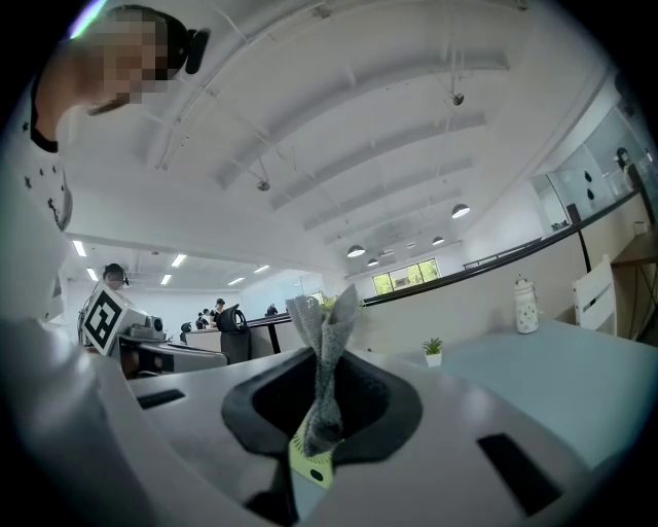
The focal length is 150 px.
the spot at <398, 186> z-depth = 3.70 metres
crumpled grey cloth pixel = <322, 359>
the spot at <430, 192> depth value = 3.96 metres
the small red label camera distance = not in the image
